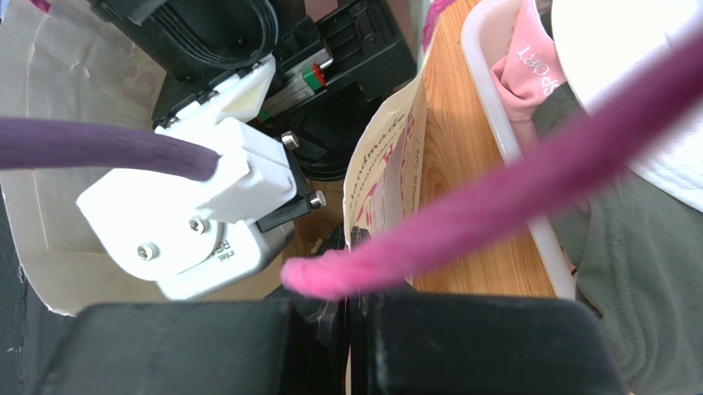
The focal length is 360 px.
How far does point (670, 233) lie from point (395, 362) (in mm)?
258

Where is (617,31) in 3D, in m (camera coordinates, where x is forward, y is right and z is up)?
(0.216, 0.160, 0.100)

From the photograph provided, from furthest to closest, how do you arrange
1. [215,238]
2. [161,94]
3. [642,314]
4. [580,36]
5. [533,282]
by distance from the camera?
[533,282] > [580,36] > [642,314] > [161,94] > [215,238]

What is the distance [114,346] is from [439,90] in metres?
0.389

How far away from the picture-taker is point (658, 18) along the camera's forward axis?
0.654 feet

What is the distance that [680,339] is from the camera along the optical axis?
193mm

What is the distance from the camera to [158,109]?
0.483 ft

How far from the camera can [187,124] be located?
0.443ft

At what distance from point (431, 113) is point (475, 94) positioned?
4.9 centimetres

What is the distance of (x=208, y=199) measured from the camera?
87 mm

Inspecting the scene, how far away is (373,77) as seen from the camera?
13.8 cm

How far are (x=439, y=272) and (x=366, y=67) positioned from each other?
0.258m

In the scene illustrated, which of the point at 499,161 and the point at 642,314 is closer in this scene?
the point at 642,314

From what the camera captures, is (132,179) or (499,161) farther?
(499,161)

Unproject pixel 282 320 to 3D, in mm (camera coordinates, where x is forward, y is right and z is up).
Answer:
(35, -7, -12)

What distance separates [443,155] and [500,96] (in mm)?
106

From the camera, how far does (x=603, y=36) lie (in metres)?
0.219

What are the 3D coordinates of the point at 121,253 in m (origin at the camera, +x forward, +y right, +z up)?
(0.108, -0.070, -0.017)

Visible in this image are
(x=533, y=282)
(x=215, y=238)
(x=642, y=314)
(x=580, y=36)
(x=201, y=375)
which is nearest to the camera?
(x=201, y=375)

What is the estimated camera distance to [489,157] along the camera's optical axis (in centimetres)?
36.1

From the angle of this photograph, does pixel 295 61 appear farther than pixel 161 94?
No

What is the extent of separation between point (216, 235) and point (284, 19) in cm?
8.2

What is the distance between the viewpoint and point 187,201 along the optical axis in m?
0.091
